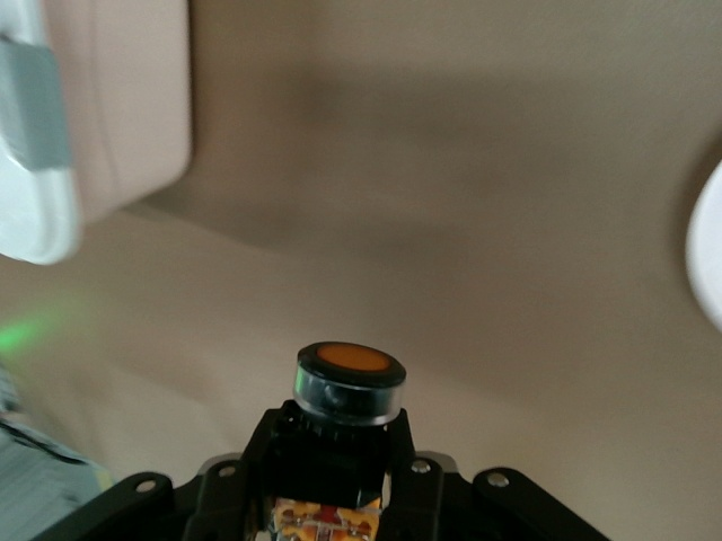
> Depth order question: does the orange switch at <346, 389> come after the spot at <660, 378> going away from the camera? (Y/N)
N.
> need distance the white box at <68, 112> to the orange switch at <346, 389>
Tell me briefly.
Close to 9.8 inches.
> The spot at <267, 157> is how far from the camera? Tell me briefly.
Maybe 14.2 inches.
